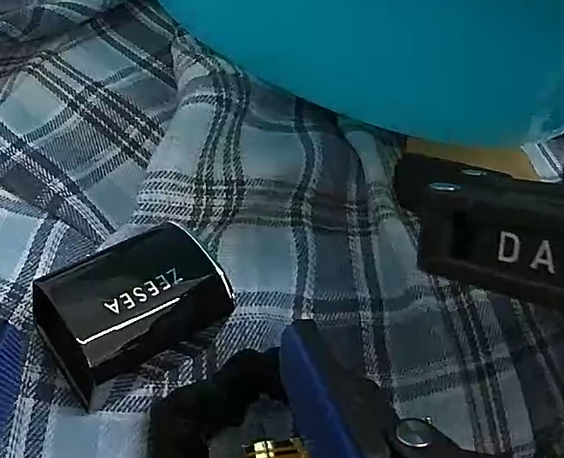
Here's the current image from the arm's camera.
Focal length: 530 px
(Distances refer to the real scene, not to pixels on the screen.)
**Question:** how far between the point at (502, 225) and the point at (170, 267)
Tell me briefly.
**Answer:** 3.0 in

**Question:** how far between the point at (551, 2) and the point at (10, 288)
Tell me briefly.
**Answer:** 6.7 in

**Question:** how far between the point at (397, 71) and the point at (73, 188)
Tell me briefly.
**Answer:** 4.5 in

